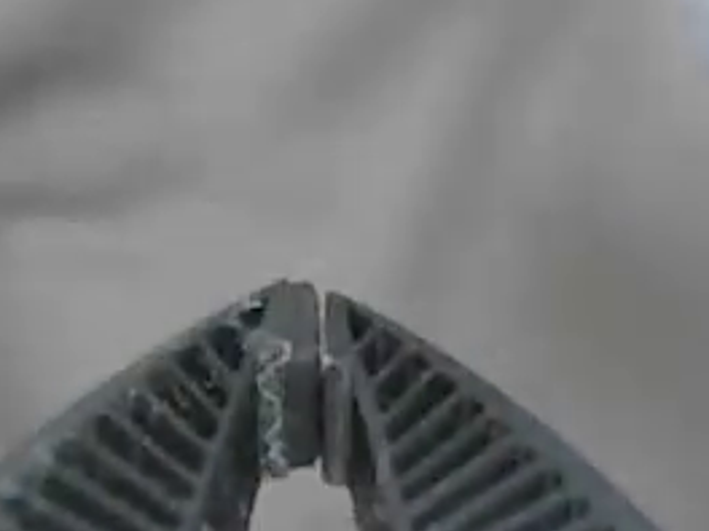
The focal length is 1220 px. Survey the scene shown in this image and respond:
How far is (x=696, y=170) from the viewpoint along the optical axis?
0.739ft

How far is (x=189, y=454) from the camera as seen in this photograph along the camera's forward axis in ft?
0.361

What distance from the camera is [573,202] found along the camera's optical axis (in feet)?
0.741

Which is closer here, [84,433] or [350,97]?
[84,433]

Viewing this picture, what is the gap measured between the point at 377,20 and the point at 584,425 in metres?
0.085

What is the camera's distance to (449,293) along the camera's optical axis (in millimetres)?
228

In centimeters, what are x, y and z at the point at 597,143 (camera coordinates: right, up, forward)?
(4.5, 2.3, 22.5)

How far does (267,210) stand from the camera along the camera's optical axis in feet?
0.736

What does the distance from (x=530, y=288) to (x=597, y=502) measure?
12.9 cm

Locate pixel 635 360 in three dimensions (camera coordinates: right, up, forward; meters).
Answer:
(0.052, -0.018, 0.232)

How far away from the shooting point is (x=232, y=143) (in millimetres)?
222

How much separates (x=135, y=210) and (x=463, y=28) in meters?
0.069

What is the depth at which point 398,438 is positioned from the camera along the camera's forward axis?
11.6cm

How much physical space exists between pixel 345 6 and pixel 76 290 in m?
0.071

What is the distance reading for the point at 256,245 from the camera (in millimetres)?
225

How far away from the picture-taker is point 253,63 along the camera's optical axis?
0.219 metres

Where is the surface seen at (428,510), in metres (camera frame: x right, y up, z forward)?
(0.006, -0.020, 0.102)

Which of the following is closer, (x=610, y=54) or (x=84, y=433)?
(x=84, y=433)

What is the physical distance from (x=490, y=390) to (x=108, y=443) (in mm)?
35

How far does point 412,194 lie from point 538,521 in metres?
0.130
